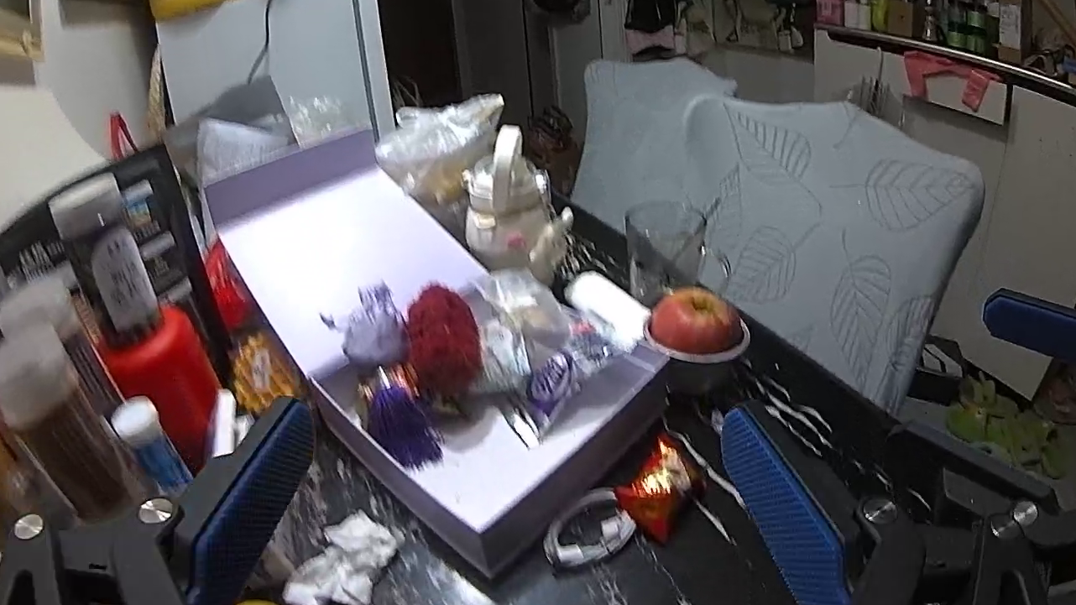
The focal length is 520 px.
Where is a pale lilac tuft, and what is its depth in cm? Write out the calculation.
Location: (372, 326)
Endpoints: (342, 336), (402, 317)
Size in pixels = √((402 − 342)² + (336 − 317)²) = 63 px
Actual size ≈ 5.6 cm
Distance = focal length × actual size ÷ size in pixels = 520 × 5.6 ÷ 63 = 46.2 cm
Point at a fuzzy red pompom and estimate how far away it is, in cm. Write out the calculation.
Location: (441, 338)
Endpoints: (405, 340), (480, 340)
Size in pixels = 480 − 405 = 75 px
Actual size ≈ 6.4 cm
Distance = focal length × actual size ÷ size in pixels = 520 × 6.4 ÷ 75 = 44.4 cm
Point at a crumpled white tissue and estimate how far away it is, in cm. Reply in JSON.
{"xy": [347, 559], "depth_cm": 29.7}
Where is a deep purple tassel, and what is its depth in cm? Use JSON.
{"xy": [404, 428], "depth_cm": 39.6}
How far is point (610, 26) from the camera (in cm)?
199.1
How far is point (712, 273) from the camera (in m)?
0.51
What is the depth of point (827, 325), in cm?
55.7
